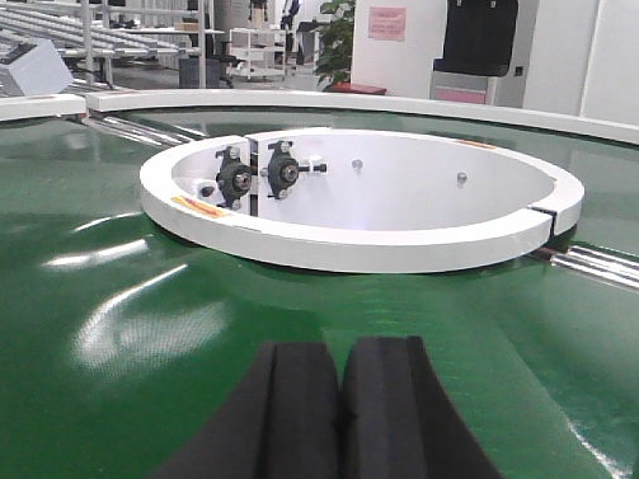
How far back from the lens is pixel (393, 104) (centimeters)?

It's 161.5 cm away.

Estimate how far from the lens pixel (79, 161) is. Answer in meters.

Roughly 0.978 m from the viewpoint.

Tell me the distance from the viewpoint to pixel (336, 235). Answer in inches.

It's roughly 24.2 in from the lens.

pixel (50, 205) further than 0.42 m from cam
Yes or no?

yes

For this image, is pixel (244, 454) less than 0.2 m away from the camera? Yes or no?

yes

